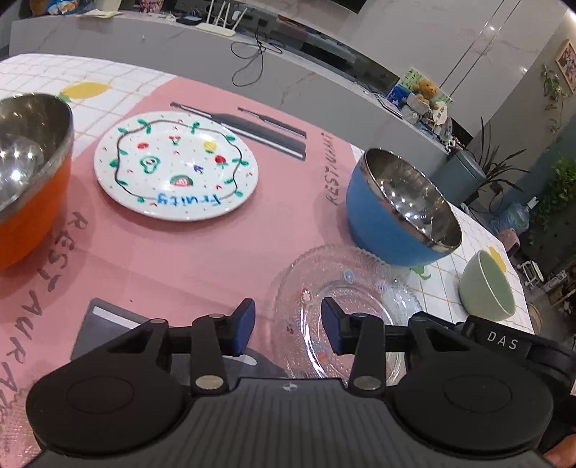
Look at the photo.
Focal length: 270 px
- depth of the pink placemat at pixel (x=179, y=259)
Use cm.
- 16.1cm.
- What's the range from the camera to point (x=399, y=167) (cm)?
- 25.5cm.
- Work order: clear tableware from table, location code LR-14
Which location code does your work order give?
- LR-14
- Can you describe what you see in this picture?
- A black gripper is over a table with a pink cloth, where there are a clear plate, a white patterned plate, a blue metallic bowl, an orange metallic bowl and some dark cutlery.
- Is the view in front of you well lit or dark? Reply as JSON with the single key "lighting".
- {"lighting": "well lit"}
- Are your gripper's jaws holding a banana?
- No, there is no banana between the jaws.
